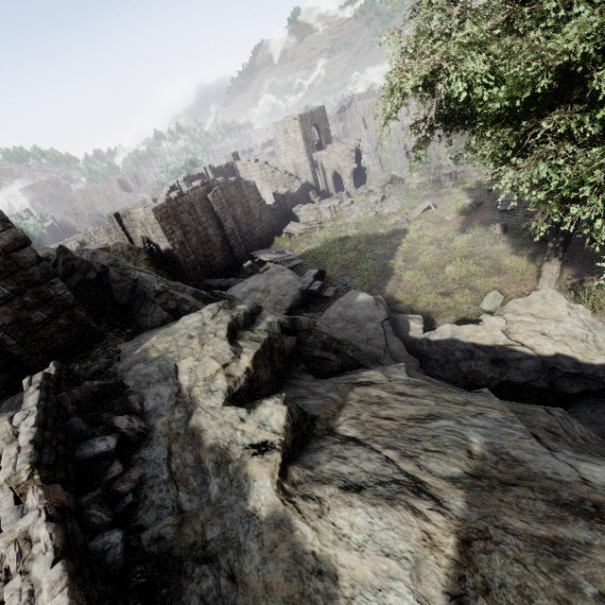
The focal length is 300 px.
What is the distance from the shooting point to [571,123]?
596 cm

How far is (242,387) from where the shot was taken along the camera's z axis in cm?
446

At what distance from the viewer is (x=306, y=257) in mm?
23578

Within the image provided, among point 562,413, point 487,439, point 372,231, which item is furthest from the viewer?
point 372,231

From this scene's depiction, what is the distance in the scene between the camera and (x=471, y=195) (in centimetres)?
2284

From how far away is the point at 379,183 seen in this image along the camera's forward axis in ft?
108

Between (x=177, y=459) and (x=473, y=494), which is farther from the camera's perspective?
(x=177, y=459)

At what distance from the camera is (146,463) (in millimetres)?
3539

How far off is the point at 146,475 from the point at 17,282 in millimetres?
4280

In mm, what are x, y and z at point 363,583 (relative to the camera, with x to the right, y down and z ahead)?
(433, 1996, 2146)

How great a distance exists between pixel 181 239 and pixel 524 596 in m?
22.9

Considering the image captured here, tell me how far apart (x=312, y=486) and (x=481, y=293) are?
12.9 meters

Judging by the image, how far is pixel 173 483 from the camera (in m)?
3.30

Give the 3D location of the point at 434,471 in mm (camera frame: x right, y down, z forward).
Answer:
(1212, 1551, 2781)

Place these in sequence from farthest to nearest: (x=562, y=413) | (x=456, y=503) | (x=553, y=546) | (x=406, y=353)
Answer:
1. (x=406, y=353)
2. (x=562, y=413)
3. (x=456, y=503)
4. (x=553, y=546)

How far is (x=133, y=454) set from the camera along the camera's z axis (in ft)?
12.2

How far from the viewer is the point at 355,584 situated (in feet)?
7.08

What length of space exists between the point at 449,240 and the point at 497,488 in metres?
18.0

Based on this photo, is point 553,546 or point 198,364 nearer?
point 553,546

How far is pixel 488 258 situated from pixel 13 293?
57.7 feet

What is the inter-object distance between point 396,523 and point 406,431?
121 centimetres

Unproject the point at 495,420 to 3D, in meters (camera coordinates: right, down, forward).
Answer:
(2.22, 1.35, 3.48)

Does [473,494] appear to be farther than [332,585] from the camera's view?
Yes
